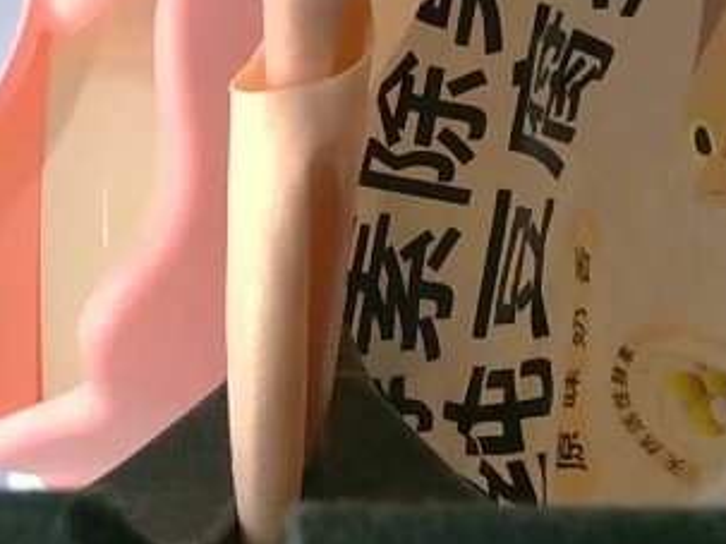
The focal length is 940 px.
Query: Depth reading at the surface at (166, 149) in meters?
Result: 0.318
Query: How far into the scene is the surface at (164, 377), counting from the camera in meters?
Result: 0.316
Query: If I'm looking through this camera, how far away is the surface at (406, 264) in meters?
Result: 0.141
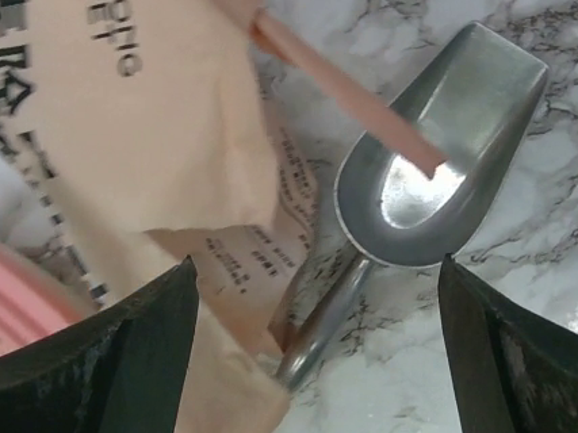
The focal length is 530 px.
Query: Depth reading at the surface at (485, 42) in meters?
Result: 0.277
Query: How far into the scene is the surface at (557, 131), counting from the camera in meters?
Result: 0.295
Query: If I'm looking through this camera, how far away is the surface at (295, 242) in meters?
Result: 0.256
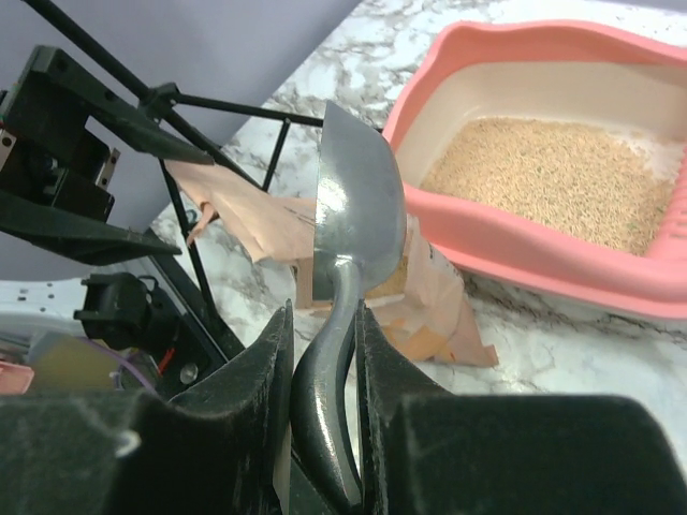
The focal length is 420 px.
Query: Depth reading at the surface at (222, 259) in meters?
Result: 0.681
Query: How far into the scene is the surface at (378, 65), counting from the camera in meters?
Result: 0.742
Query: If I'm looking through this camera, how far away is the surface at (527, 352) in meters?
Result: 0.433
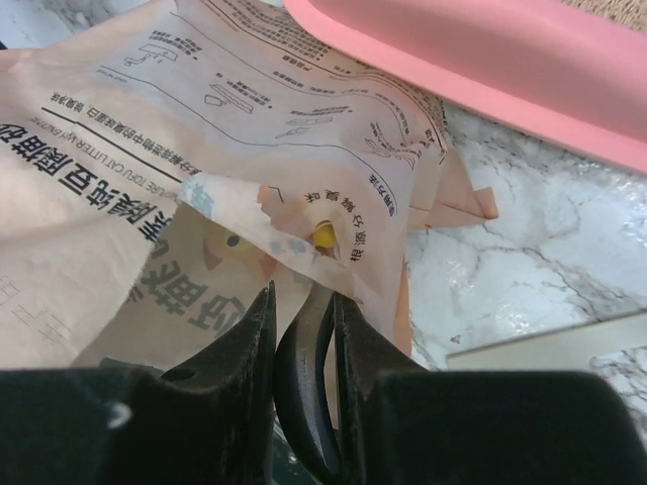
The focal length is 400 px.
Query: Depth reading at the surface at (493, 268) in meters?
Result: 0.291
Query: How far into the scene is the surface at (456, 383), counting from the camera in meters?
Result: 0.033
Query: If I'm looking through this camera, how far away is the surface at (139, 183) in meters?
Result: 0.158
